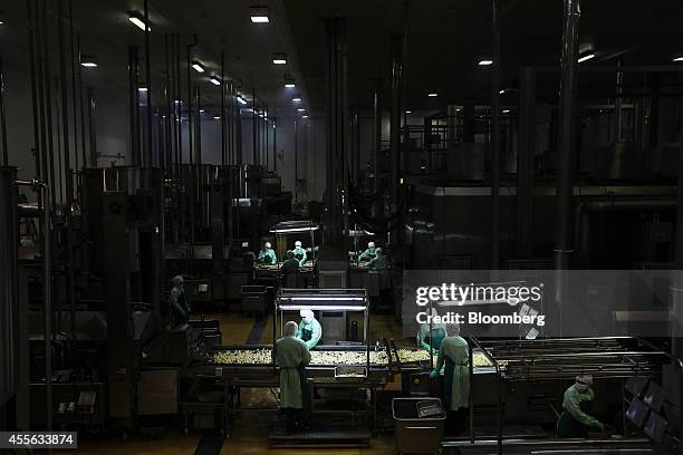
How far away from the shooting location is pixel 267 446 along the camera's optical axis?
6.74 meters

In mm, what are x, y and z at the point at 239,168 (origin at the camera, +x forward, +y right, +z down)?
(15484, -2550, -1463)

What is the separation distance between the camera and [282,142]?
29656 mm

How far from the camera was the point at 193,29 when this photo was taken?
11.5 m

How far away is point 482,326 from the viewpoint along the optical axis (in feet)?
28.3

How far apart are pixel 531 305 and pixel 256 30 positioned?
7.30 m

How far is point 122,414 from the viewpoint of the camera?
680 cm

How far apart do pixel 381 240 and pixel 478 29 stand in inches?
236

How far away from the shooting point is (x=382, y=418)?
7.25 metres

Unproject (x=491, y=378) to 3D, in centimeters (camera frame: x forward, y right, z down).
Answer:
(691, 167, 168)

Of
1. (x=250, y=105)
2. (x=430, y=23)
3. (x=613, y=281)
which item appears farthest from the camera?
(x=250, y=105)

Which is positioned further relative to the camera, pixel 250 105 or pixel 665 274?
pixel 250 105

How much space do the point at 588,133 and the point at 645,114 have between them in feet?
16.7

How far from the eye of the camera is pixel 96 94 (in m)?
20.6

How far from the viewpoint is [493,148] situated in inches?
298

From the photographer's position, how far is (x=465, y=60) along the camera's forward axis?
1370 cm

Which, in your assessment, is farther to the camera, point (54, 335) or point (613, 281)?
point (613, 281)

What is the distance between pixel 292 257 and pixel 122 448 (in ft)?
20.8

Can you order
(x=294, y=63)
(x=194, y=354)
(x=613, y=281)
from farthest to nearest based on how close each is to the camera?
(x=294, y=63), (x=613, y=281), (x=194, y=354)

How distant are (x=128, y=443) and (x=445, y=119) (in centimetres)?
1506

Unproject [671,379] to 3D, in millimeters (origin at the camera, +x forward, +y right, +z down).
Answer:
(4684, 2491, 1150)

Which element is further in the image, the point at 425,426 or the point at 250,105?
the point at 250,105

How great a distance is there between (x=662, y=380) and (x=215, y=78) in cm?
1515
